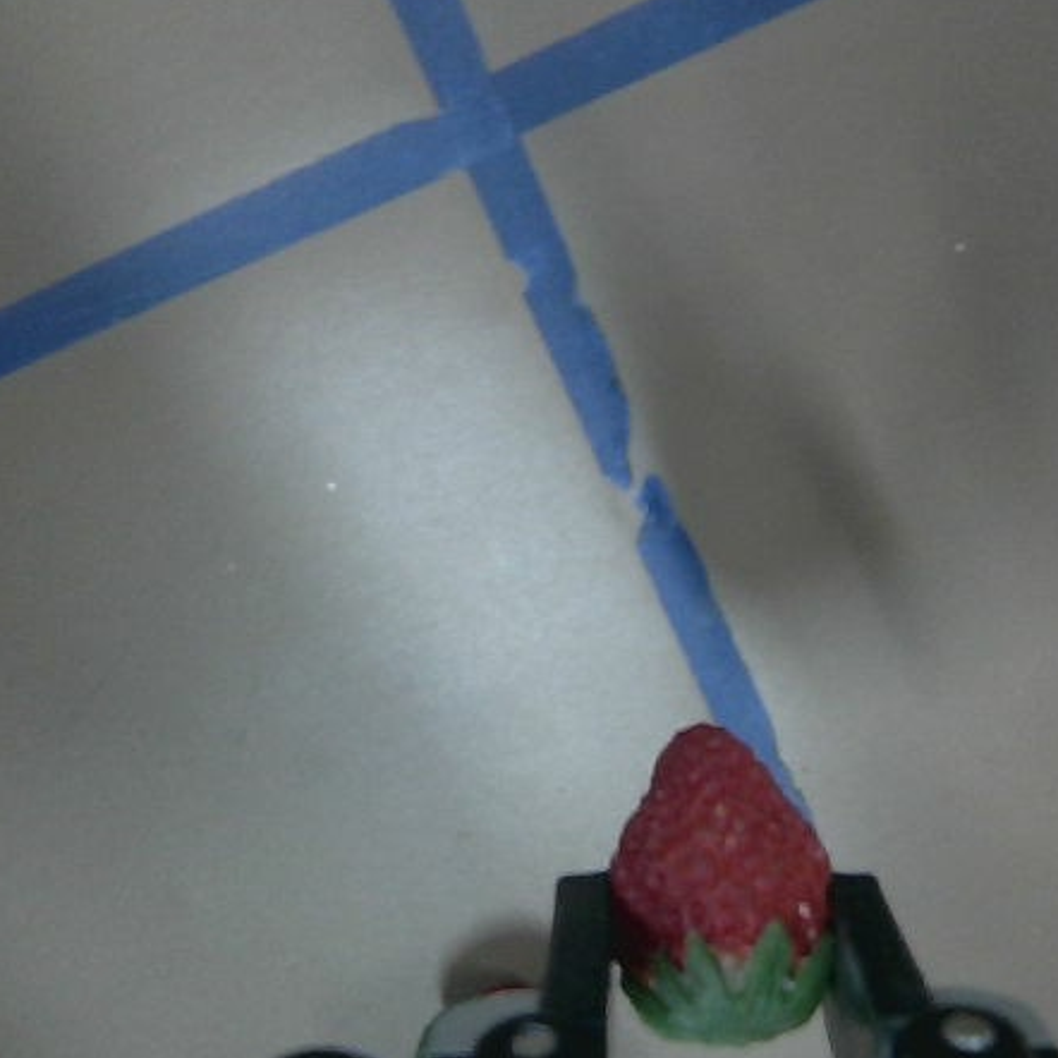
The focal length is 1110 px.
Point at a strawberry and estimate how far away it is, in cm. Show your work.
Pixel: (721, 865)
Endpoints: (720, 728), (720, 1044)
Size in the image = 1044 − 728 = 316 px
Physical size ≈ 4.0 cm
Depth = focal length × physical size / size in the image = 1110 × 4.0 / 316 = 14.1 cm
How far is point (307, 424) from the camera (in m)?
0.19
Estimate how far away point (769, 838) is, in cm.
14.1
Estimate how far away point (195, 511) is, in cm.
19.7
